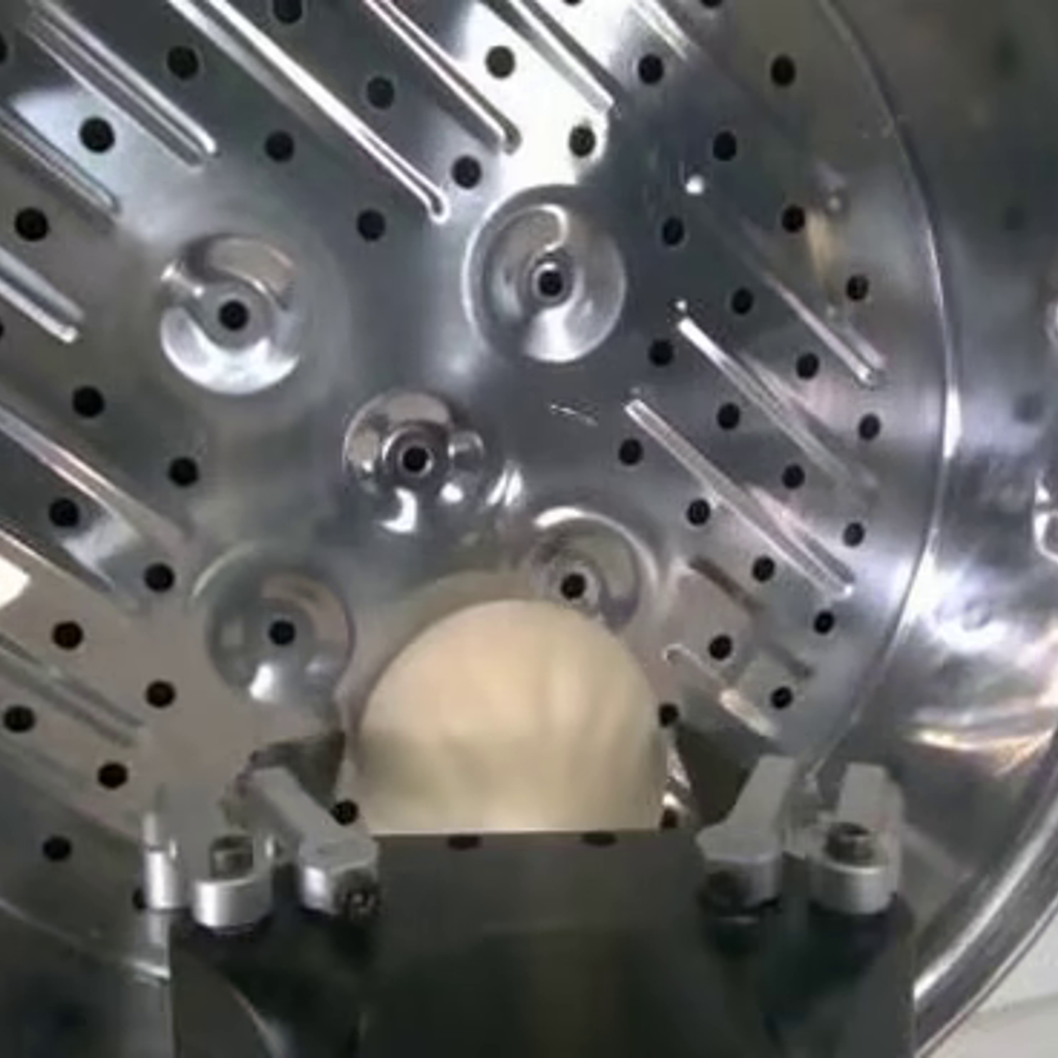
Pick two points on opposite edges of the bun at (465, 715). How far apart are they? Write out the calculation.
Physical size: about 7.3 cm
Edge pixels: (363, 715), (656, 715)
Apparent size = 656 - 363 = 293 px
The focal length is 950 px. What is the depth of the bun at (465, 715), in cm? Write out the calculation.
Depth = focal length * physical size / apparent size = 950 * 7.3 / 293 = 23.7 cm
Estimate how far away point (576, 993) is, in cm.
13.4
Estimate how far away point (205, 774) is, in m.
0.229
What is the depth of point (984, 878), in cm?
20.2
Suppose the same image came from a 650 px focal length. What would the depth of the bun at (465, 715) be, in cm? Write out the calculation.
Depth = focal length * physical size / apparent size = 650 * 7.3 / 293 = 16.2 cm
